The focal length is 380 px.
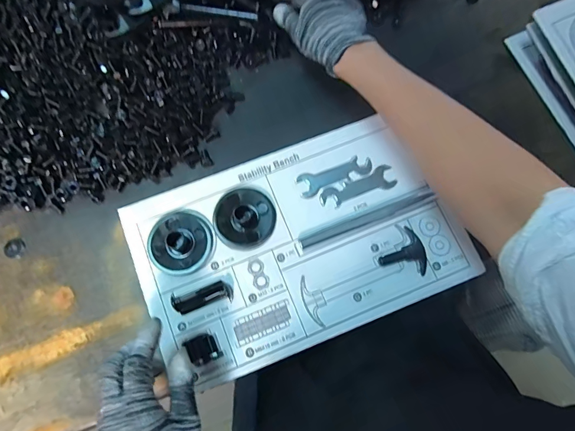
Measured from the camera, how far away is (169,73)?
0.479m

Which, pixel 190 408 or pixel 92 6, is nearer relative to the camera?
pixel 190 408

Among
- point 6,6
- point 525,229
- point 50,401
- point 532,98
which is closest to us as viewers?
point 525,229

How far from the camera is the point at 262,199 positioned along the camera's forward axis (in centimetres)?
45.6

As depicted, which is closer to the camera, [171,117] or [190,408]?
[190,408]

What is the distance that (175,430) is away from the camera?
0.302m

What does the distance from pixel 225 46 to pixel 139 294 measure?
1.063 feet

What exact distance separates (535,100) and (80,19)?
57.5 centimetres

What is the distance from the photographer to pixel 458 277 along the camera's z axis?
0.440 metres

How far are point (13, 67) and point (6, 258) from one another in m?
0.231

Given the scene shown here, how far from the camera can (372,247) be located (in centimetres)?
44.7

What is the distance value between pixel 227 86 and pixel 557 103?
42.3 cm

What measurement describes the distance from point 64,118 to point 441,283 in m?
0.485

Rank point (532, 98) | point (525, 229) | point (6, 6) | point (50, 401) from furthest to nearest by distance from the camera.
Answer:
point (532, 98) → point (6, 6) → point (50, 401) → point (525, 229)

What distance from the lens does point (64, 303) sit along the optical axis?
43.1cm

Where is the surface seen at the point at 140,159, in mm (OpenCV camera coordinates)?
(-173, -66, 451)

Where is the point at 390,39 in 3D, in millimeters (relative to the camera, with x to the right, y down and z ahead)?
(142, -243, 527)

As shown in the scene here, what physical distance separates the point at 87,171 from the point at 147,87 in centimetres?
12.5

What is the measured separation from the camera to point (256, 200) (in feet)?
1.495

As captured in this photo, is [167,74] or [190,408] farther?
[167,74]

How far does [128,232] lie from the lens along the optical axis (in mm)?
446

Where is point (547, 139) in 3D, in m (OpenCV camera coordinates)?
(0.339, -0.100, 0.498)

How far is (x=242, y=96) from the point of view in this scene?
1.621 ft
